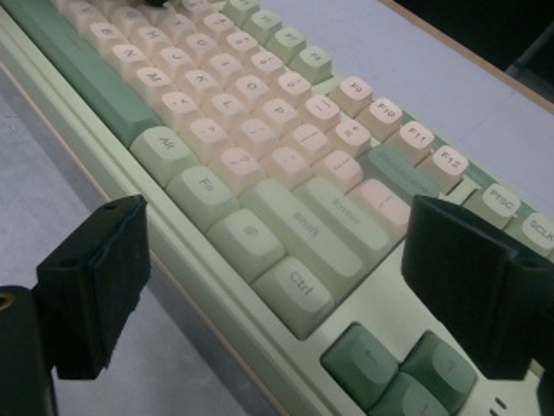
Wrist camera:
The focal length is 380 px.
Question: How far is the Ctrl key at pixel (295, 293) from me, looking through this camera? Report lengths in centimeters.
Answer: Its depth is about 11.6 centimeters.

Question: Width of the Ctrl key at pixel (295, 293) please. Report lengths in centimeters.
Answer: Probably around 2.2 centimeters.

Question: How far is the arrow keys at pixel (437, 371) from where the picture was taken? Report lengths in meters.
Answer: About 0.112 meters from the camera.

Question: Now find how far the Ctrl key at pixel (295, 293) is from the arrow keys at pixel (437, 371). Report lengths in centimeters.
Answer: They're about 4.8 centimeters apart.

